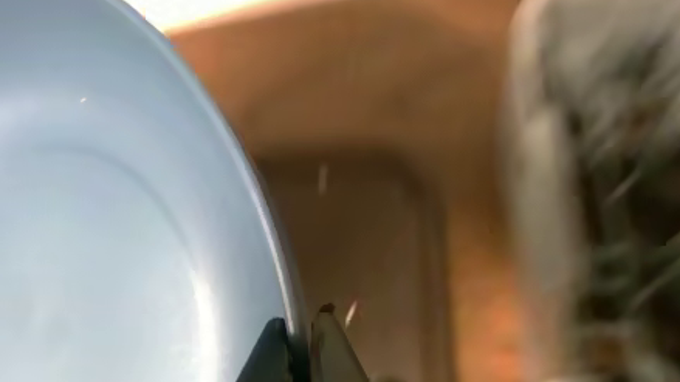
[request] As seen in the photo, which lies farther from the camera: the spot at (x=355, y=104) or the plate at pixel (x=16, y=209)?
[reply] the spot at (x=355, y=104)
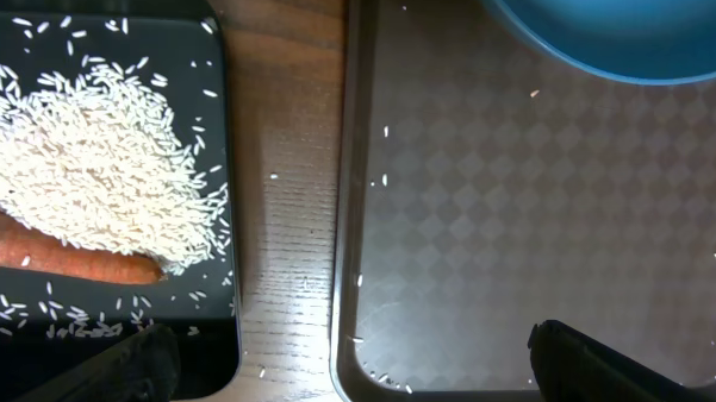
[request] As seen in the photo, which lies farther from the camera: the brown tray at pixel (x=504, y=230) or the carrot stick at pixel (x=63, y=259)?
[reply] the brown tray
